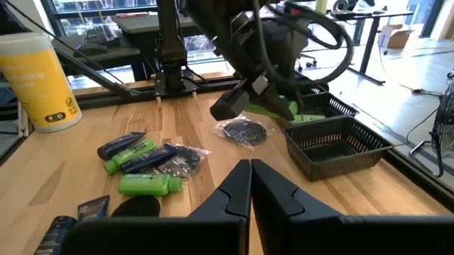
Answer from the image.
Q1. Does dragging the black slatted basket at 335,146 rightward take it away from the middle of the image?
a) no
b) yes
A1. b) yes

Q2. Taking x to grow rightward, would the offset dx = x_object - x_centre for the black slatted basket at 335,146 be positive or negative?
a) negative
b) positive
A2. b) positive

